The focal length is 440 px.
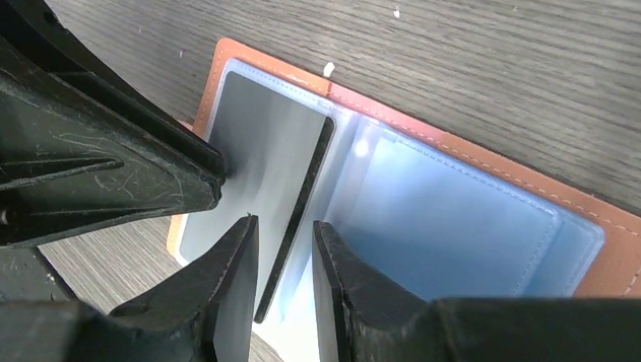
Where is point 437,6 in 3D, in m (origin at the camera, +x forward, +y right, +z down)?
(0.131, 0.034, -0.051)

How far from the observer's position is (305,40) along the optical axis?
157mm

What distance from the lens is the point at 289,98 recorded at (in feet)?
0.509

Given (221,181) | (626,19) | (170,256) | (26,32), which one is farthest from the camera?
(170,256)

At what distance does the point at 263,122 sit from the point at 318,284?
2.63 inches

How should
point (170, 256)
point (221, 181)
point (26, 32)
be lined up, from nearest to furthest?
point (26, 32) < point (221, 181) < point (170, 256)

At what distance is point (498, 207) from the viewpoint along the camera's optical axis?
118mm

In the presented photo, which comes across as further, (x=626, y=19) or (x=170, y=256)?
(x=170, y=256)

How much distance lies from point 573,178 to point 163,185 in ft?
0.407

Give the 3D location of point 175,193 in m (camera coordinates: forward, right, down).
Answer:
(0.152, -0.052, 0.004)

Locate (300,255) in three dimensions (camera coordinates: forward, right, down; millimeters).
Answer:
(156, -8, 26)

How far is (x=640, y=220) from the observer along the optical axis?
10.4 centimetres

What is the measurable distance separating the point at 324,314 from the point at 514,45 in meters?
0.086

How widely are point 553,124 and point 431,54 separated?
0.128 feet

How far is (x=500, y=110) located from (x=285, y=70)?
0.244ft

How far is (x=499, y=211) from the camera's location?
0.389 feet

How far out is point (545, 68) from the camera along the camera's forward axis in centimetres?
11.7

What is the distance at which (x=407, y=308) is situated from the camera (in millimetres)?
76

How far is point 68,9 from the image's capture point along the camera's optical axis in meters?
0.249

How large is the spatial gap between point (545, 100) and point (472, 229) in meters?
0.038

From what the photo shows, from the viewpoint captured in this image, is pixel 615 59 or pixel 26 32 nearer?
pixel 615 59

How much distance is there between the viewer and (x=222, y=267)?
0.321ft

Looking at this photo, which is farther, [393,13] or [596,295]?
[393,13]
